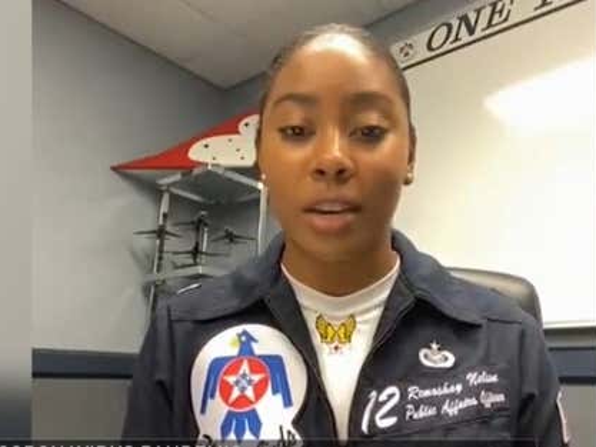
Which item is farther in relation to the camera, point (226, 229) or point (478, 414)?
point (226, 229)

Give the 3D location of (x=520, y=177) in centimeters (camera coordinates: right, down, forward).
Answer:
(56, -12, 188)

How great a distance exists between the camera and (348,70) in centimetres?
66

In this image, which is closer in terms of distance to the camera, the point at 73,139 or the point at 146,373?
the point at 146,373

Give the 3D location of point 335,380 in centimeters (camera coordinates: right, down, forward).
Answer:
(4, 15, 74)

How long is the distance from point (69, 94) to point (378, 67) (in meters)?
2.03

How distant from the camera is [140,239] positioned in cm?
274

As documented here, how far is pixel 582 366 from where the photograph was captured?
4.66 ft

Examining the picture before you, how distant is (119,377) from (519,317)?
2.83 ft

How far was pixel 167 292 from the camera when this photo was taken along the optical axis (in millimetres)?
2649

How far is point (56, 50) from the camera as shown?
247 cm

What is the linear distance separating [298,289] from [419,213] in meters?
1.41

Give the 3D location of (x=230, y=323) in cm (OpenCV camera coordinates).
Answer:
(-7, 10, 78)

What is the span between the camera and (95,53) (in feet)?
8.55

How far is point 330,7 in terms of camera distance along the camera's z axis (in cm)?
240

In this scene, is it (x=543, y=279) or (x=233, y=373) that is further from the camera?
(x=543, y=279)

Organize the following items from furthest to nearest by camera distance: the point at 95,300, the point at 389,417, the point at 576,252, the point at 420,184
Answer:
the point at 95,300
the point at 420,184
the point at 576,252
the point at 389,417

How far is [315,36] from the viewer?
713 mm

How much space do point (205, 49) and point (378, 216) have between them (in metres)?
2.21

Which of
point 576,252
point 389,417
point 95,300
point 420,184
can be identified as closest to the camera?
point 389,417

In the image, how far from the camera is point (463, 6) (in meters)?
2.12

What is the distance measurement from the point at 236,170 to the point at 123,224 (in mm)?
467

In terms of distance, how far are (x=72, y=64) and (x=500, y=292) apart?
1949 mm
